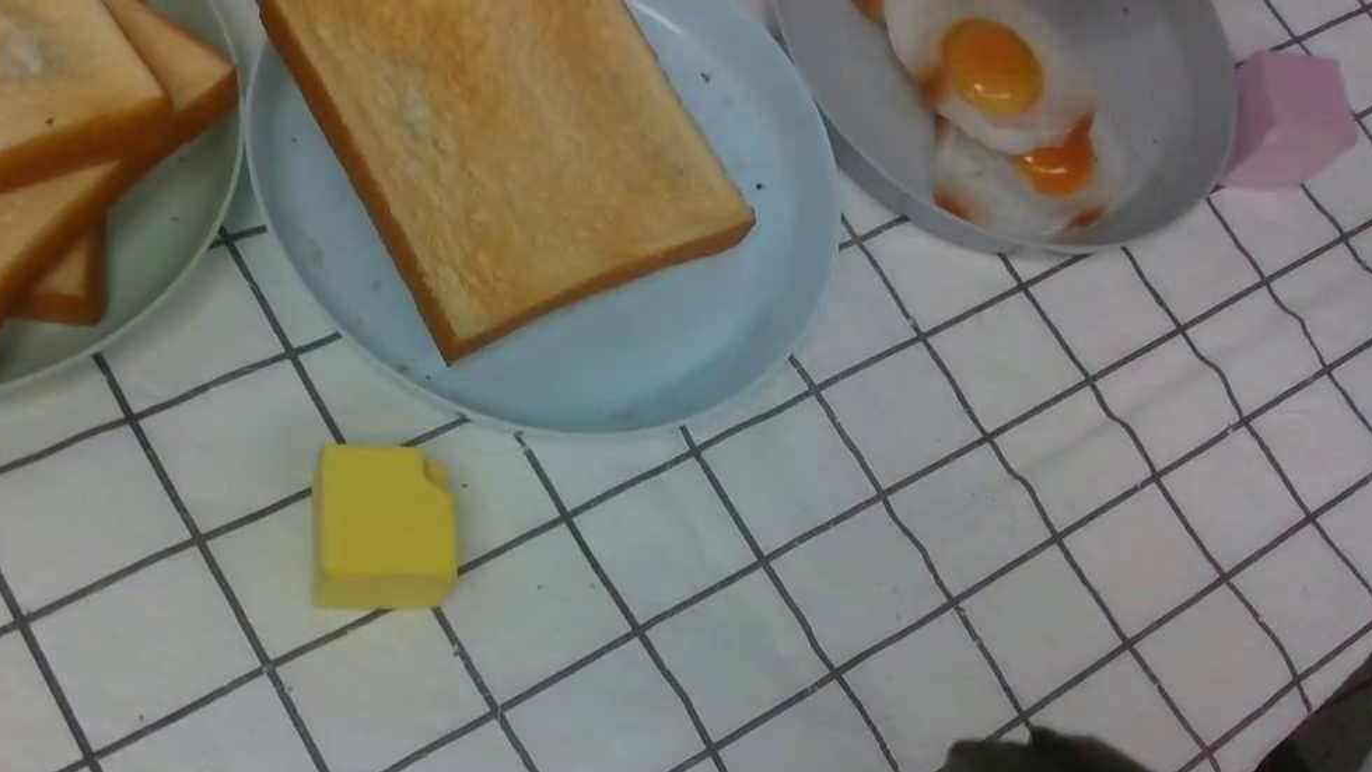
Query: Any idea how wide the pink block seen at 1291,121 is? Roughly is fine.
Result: around 4 cm
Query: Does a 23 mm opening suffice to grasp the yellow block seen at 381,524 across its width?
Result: no
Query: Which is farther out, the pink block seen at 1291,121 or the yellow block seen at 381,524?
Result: the pink block
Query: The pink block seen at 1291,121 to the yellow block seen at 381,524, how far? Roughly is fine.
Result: around 36 cm
